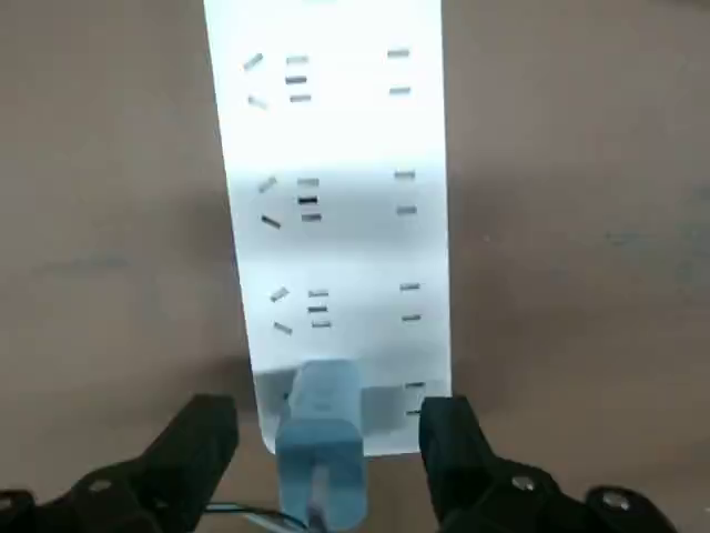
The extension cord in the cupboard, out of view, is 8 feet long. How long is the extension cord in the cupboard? 8 feet
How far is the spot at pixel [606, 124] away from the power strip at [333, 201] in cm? 11.9 centimeters
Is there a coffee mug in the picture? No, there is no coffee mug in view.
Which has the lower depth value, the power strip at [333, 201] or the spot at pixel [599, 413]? The power strip at [333, 201]
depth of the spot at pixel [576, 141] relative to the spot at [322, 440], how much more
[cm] 4.5 centimeters
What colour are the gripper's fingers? Black
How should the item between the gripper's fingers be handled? Grip it by its solid body rather than by the cable, and keep the fingers clear of the slots.
